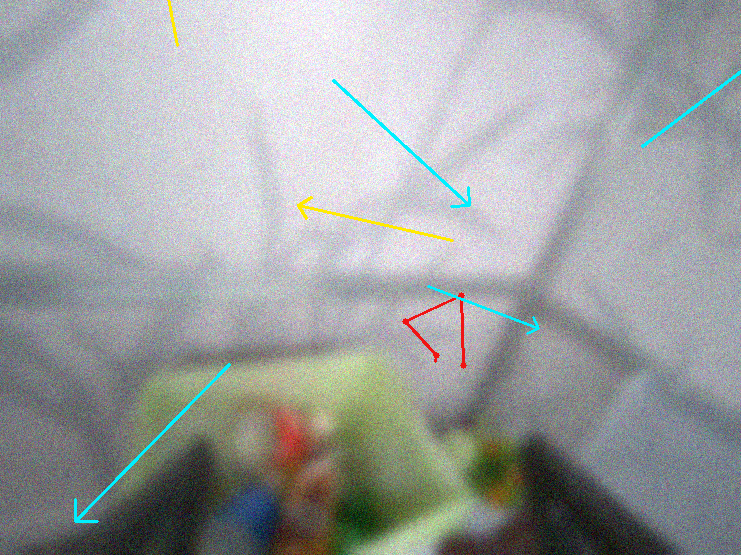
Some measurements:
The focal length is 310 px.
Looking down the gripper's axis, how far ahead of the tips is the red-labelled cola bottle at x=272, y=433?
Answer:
18.1cm
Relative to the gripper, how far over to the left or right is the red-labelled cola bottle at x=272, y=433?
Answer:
10.6cm left
